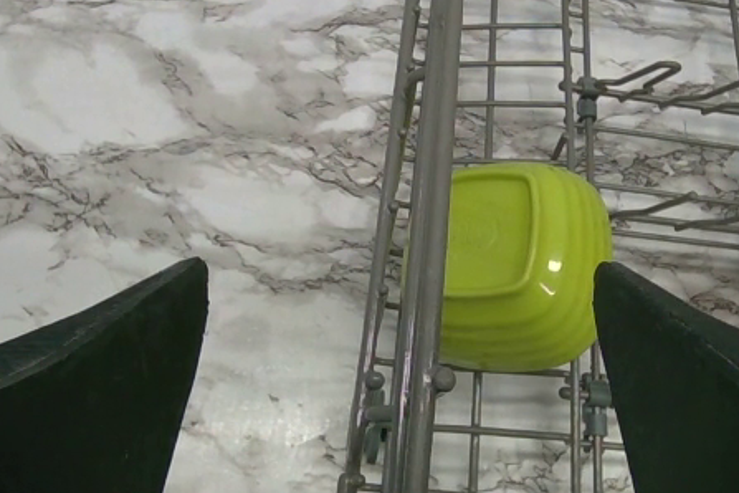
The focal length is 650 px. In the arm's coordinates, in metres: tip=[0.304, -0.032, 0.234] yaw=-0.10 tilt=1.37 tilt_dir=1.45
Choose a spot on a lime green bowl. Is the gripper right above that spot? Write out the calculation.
Lime green bowl: pixel (528, 224)
Spot straight below the gripper: (368, 427)
Gap right in the picture ≈ 0.062 m
Gap up in the picture ≈ 0.066 m
Picture right, in the arm's axes = (cos(yaw), sin(yaw)) = (cos(-0.10), sin(-0.10)) = (0.995, -0.100)
Picture up, in the arm's axes = (-sin(yaw), cos(yaw)) = (0.100, 0.995)
Move = gap right × picture right + gap up × picture up = 0.062 × (0.995, -0.100) + 0.066 × (0.100, 0.995) = (0.068, 0.059) m
Goal = tip + move = (0.304, -0.032) + (0.068, 0.059) = (0.372, 0.027) m
Distance to move = √(0.068² + 0.059²) = 0.090 m
Lined up (within 0.02 m)? 0.090 ≥ 0.02, so no
